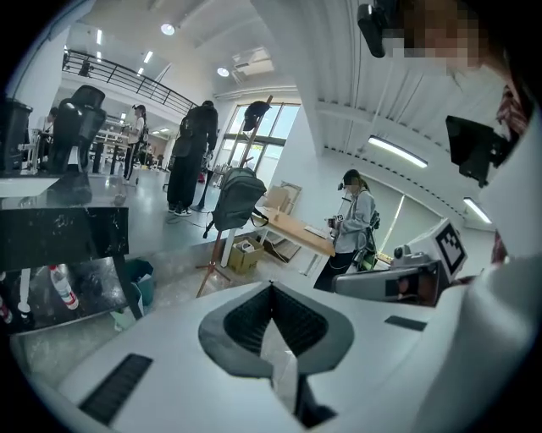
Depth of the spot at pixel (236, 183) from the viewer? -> Looks like 68 cm.
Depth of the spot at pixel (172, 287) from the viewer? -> Looks like 87 cm.
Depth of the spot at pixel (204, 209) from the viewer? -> Looks like 219 cm.
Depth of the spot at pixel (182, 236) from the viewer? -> Looks like 115 cm.
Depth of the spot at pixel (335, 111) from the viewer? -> Looks like 163 cm.
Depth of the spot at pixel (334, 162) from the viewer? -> Looks like 332 cm.
